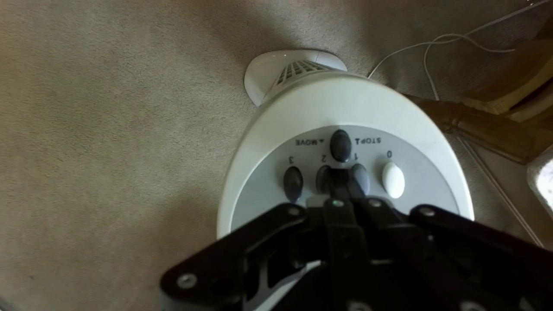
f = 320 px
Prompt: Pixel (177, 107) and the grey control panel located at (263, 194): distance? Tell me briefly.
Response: Pixel (177, 107) and the grey control panel located at (263, 194) sit about 79.7 cm from each other.

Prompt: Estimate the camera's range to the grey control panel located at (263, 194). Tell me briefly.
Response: The camera is separated from the grey control panel located at (263, 194) by 16.9 cm.

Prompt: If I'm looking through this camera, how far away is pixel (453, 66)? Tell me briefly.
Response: The distance from the camera to pixel (453, 66) is 84.7 cm.

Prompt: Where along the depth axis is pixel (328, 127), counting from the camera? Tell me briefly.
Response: Pixel (328, 127) sits 16.0 cm from the camera.

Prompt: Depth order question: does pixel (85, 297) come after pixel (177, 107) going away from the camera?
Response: Yes

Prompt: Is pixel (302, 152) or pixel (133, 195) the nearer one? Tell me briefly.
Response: Of pixel (302, 152) and pixel (133, 195), the camera is closer to pixel (302, 152).

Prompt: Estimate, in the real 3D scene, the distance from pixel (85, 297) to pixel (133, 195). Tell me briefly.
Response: Straight-line distance, pixel (85, 297) to pixel (133, 195): 44.6 cm.

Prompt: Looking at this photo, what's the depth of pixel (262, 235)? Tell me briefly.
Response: The distance from the camera to pixel (262, 235) is 10.5 cm.

